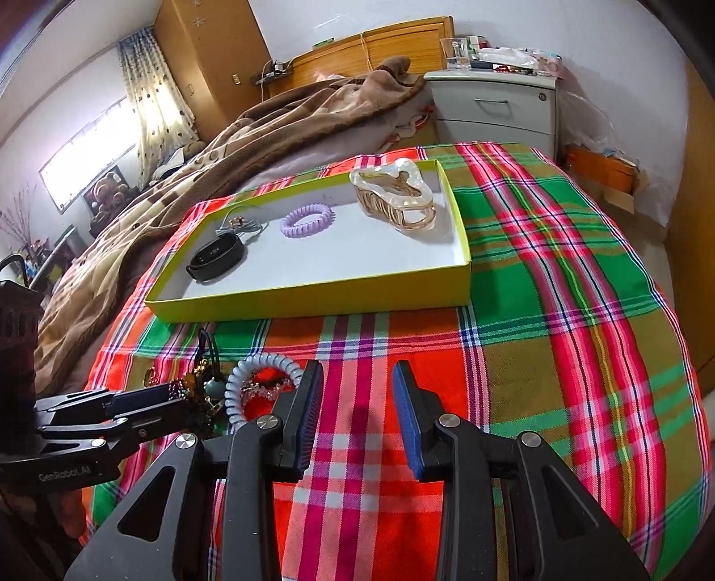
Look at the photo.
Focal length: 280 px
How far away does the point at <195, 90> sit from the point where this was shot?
141 cm
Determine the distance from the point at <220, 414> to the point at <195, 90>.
245 cm
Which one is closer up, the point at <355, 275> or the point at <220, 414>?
the point at <220, 414>
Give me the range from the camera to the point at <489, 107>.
58 cm
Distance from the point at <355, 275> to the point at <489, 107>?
76 cm
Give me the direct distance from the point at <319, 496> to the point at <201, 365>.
12 cm
